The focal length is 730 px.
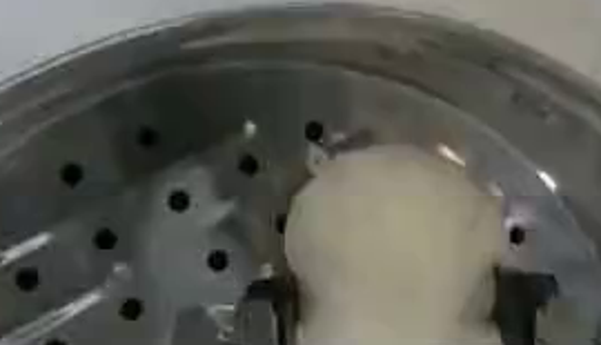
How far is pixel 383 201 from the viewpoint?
193mm

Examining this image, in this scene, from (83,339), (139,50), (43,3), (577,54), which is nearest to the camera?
(139,50)

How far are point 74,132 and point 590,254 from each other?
171 mm

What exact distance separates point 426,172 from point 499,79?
0.105 feet

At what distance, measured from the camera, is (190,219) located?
0.237 metres

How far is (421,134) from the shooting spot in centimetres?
23.8

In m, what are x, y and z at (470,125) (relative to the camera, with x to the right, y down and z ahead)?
(0.056, -0.015, 0.233)

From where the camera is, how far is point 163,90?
23.1 centimetres

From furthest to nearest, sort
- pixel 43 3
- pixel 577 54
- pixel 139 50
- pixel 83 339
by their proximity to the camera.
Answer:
pixel 43 3
pixel 83 339
pixel 577 54
pixel 139 50

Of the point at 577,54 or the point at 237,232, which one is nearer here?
the point at 577,54

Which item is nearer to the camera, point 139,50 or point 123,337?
point 139,50

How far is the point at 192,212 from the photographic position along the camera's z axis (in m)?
0.237

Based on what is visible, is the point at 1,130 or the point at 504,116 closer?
the point at 1,130

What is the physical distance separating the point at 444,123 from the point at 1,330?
14.9 cm

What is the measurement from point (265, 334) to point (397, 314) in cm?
4.2

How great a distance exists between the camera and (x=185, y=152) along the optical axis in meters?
0.236

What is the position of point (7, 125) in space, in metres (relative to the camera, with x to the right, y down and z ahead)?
(-0.064, -0.011, 0.165)

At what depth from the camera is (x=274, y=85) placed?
23.5 centimetres

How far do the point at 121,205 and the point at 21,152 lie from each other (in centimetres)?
3.3

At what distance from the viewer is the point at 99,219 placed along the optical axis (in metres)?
0.231

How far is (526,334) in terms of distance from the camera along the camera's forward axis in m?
0.162

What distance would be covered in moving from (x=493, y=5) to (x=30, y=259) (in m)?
0.156

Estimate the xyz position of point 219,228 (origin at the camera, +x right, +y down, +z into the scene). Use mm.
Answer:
(-26, 17, 239)
